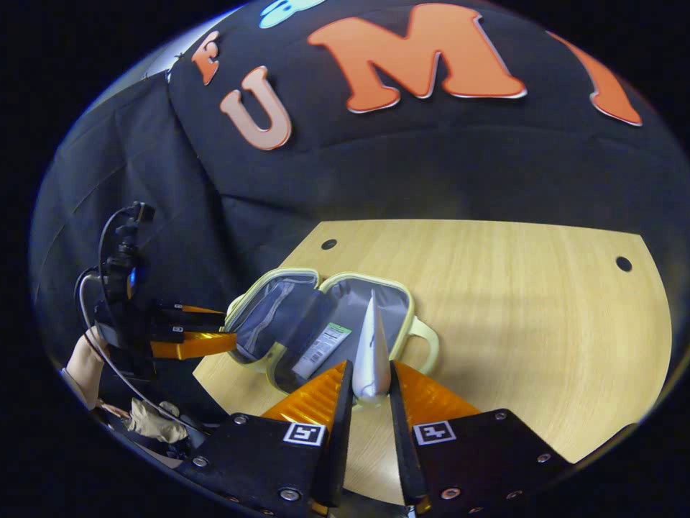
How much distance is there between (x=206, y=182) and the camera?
838 mm

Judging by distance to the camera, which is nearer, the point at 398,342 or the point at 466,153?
the point at 398,342

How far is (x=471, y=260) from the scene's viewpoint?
0.47 meters

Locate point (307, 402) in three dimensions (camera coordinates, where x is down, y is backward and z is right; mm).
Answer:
(76, -89, -19)

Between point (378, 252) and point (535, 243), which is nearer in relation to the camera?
point (535, 243)

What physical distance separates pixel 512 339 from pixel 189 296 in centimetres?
128.9

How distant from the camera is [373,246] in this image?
0.66 metres

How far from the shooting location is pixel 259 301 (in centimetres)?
58.8

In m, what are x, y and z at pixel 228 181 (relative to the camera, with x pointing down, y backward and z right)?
(-0.353, -0.809, -0.473)

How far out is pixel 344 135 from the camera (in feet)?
1.59

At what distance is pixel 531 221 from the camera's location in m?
0.46

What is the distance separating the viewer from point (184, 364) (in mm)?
751

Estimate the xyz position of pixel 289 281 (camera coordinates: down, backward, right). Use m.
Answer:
(0.069, -0.614, -0.151)

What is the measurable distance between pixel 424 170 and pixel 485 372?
49.3 cm

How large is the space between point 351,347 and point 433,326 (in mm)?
160

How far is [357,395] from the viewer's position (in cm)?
10.3

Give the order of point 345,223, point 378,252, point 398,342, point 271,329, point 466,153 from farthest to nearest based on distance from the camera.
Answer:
point 345,223 > point 378,252 > point 271,329 > point 466,153 > point 398,342

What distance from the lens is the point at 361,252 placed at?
0.66 metres

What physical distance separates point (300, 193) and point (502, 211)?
24.09 inches

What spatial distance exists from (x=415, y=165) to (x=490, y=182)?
0.18 m

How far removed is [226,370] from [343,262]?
46.4 centimetres

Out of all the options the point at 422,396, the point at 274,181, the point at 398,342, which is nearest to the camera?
the point at 422,396
